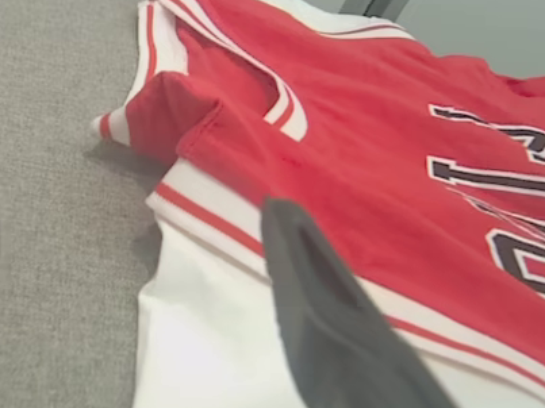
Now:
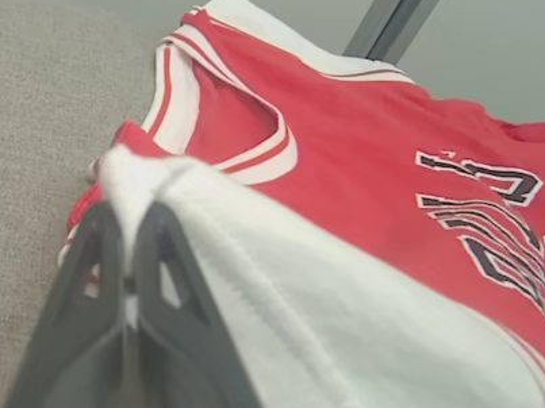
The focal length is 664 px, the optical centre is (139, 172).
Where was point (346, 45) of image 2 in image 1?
[342, 1]
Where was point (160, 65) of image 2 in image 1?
[142, 24]
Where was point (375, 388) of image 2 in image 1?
hidden
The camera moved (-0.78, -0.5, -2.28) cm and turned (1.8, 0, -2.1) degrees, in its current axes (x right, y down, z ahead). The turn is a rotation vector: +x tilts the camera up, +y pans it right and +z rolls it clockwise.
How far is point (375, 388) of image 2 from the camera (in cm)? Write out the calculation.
Match in image 1: hidden, so can't triangulate
Depth by eye ≈ 14.1 cm
